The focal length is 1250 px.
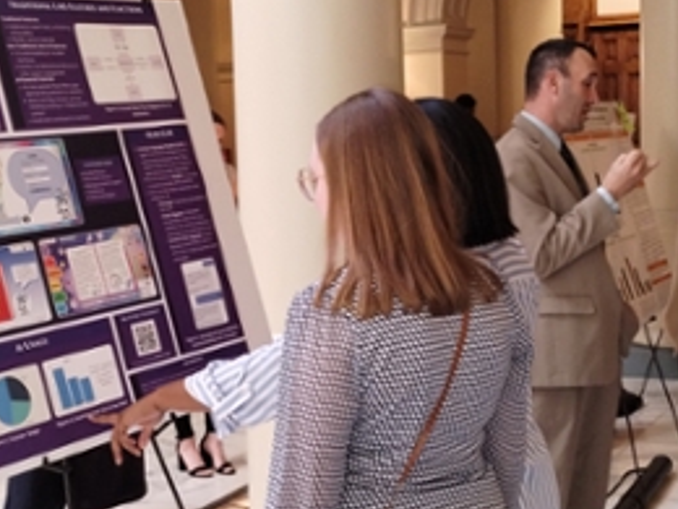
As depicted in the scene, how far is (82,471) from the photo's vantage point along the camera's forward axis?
4058mm

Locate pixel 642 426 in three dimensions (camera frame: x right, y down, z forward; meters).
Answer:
(1.41, 0.80, 5.83)

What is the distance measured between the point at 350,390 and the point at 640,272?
309 centimetres

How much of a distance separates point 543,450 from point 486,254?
404 mm

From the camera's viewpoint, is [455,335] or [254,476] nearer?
[455,335]

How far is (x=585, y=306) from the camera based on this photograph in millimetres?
3182

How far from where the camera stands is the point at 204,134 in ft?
9.02

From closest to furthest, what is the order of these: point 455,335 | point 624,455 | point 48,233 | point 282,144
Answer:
point 455,335, point 48,233, point 282,144, point 624,455

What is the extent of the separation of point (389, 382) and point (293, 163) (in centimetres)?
148

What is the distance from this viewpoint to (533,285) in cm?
187

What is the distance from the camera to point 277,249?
309cm

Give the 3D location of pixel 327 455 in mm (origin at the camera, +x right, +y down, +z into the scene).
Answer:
(-15, 255, 1585)

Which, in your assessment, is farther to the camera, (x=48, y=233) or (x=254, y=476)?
(x=254, y=476)

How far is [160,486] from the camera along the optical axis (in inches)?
202

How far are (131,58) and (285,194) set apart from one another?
1.94 feet

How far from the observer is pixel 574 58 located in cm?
330

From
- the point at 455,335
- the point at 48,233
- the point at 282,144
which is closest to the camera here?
the point at 455,335

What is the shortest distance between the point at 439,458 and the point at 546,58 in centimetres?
185

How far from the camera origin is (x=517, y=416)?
184 centimetres

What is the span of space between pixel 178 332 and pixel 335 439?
1.04 meters

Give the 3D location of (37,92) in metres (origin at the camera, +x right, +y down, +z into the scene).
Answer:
(-0.57, -0.31, 2.37)

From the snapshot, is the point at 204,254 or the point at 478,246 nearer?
the point at 478,246

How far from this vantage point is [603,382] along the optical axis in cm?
322
